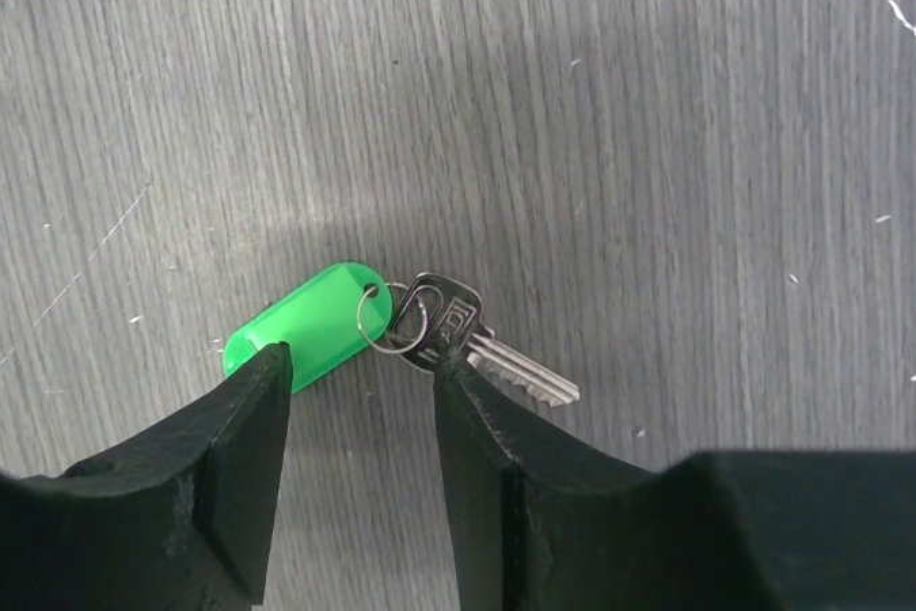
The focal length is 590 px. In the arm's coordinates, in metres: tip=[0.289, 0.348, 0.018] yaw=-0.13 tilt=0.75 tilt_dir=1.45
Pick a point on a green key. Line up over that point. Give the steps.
Green key: pixel (320, 319)
Spot straight below the gripper: (360, 358)
Error right in the image ≈ -0.010 m
Error up in the image ≈ 0.011 m
Image right, in the arm's axes = (cos(yaw), sin(yaw)) = (cos(-0.13), sin(-0.13)) = (0.992, -0.130)
Image up, in the arm's axes = (-sin(yaw), cos(yaw)) = (0.130, 0.992)
Move = error right * image right + error up * image up = -0.010 * (0.992, -0.130) + 0.011 * (0.130, 0.992) = (-0.008, 0.012) m
Goal = tip + move = (0.289, 0.348) + (-0.008, 0.012) = (0.281, 0.360) m
Distance to move = sqrt((-0.008)^2 + 0.012^2) = 0.014 m
Lined up before the move (within 0.02 m)? 0.014 < 0.02, so yes
